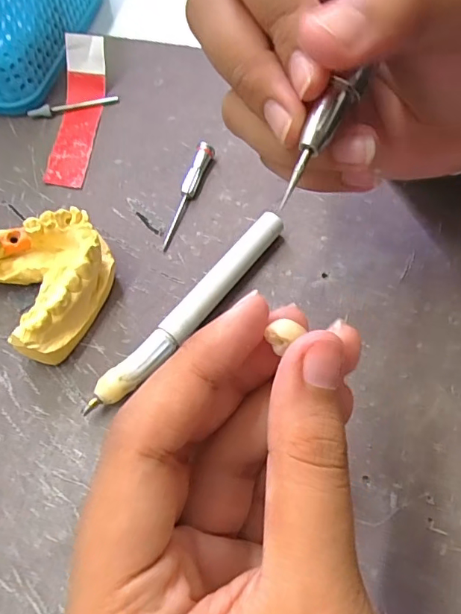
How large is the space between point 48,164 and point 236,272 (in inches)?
4.73

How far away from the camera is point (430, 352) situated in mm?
195

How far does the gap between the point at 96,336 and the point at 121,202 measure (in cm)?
7.1

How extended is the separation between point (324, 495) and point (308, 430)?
13 mm

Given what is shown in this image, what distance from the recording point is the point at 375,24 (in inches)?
4.20

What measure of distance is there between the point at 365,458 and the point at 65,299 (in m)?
0.13

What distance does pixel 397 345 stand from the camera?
19.7 cm

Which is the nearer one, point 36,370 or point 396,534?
point 396,534

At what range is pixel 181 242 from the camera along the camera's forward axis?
22.6cm

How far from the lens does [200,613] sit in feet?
0.31

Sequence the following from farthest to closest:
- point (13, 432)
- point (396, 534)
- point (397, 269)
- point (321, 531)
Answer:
1. point (397, 269)
2. point (13, 432)
3. point (396, 534)
4. point (321, 531)

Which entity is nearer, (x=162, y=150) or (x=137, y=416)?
(x=137, y=416)

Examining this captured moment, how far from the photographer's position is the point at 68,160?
9.87 inches

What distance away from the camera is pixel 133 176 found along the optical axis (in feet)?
0.81

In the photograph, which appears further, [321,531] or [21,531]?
[21,531]

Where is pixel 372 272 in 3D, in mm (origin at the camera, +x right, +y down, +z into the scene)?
(62, -15, 214)

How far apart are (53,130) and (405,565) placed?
0.26 metres

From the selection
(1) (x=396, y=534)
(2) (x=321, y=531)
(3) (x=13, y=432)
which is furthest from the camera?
(3) (x=13, y=432)

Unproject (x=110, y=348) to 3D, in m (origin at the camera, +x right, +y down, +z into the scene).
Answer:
(-0.050, 0.017, 0.203)

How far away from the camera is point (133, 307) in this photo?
21.2 cm

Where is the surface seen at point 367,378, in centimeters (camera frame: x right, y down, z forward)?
(5.4, 2.8, 19.2)

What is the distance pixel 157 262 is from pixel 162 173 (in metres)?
0.05

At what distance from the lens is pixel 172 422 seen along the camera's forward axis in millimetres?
100
